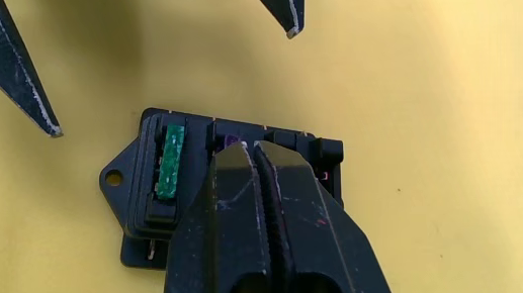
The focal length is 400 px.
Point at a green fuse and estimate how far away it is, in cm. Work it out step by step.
Pixel: (174, 137)
Edge pixels: (165, 199), (175, 126)
Apparent span = sqrt((175 - 165)^2 + (199 - 126)^2) = 74 px
True span: about 2.3 cm
Distance = focal length * true span / apparent span = 400 * 2.3 / 74 = 12.4 cm
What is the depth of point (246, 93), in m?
0.158
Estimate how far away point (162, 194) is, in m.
0.119
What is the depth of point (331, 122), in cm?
16.4
